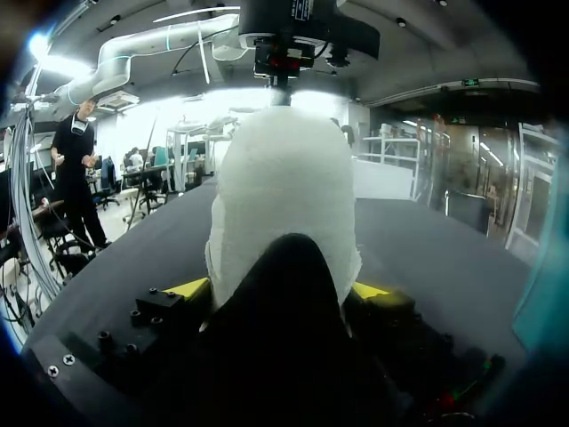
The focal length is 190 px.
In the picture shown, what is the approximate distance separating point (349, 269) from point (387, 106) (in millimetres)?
5759

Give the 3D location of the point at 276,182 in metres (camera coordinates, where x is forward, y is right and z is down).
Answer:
(0.082, -0.001, -0.014)

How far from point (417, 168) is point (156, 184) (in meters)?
4.39

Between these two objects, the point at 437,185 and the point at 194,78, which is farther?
the point at 194,78

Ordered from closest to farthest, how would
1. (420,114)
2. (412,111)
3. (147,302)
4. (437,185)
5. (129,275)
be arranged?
(147,302), (129,275), (437,185), (420,114), (412,111)

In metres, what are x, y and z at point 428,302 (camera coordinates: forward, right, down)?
(0.108, 0.128, 0.073)

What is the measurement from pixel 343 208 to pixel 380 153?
15.072ft

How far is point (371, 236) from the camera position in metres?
0.24

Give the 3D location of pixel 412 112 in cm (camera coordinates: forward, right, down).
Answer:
(343.5, 355.6, -272.4)

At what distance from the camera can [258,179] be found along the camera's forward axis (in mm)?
82

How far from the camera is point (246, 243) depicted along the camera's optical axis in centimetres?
8.4

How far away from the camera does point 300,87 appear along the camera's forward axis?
3891 mm

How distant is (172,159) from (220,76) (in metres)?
2.82

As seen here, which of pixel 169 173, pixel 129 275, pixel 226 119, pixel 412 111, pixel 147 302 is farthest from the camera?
pixel 412 111

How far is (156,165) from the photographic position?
1.93 meters

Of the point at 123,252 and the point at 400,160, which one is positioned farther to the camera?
the point at 400,160

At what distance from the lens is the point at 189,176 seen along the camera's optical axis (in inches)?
138.73

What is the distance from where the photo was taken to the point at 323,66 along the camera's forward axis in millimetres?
3360

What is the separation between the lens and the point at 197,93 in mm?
3495

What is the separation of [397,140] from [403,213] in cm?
373.6

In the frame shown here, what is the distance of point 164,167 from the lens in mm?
1948

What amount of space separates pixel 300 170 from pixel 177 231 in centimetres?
22.0

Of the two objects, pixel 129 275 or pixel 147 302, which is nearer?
pixel 147 302
